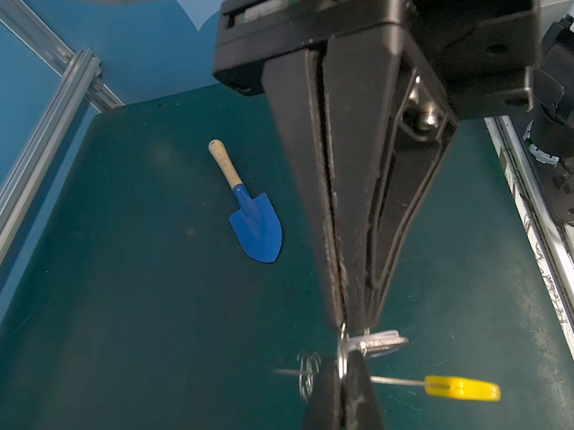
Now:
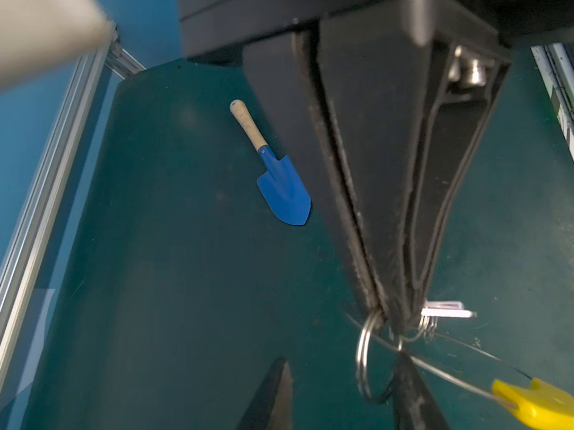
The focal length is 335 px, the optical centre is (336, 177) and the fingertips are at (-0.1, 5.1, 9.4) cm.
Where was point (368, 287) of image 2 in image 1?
[334, 271]
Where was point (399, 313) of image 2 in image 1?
[357, 303]
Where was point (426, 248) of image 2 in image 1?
[386, 252]
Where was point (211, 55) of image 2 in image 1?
[234, 71]
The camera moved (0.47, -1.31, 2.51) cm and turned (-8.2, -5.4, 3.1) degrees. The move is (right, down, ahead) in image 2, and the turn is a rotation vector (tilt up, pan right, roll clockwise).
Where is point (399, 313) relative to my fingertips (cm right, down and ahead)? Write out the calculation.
In image 1: (357, 303)
Lens distortion: small
With the camera's turn undone = (357, 303) rotated by (8.2, 5.4, -3.1) degrees = (393, 250)
Disparity in y = 250 - 313 = -63 px
Pixels from centre = 250 - 177 = 73 px
Depth = (focal length * move down - pixels from centre * move ahead) / disparity = (335 * (-1.31) - 73 * 2.51) / (-63) = (-438.85 - 183.23) / (-63) = -622.08 / (-63) = 9.9 cm
Right of the camera: about 1.9 cm
Down from the camera: about 3.7 cm
Offset = (right, down, depth) - fingertips = (1.9, 3.7, 9.9) - (-0.1, 5.1, 9.4) = (2.0, -1.4, 0.5) cm
Would closing now pinch that exact spot? maybe
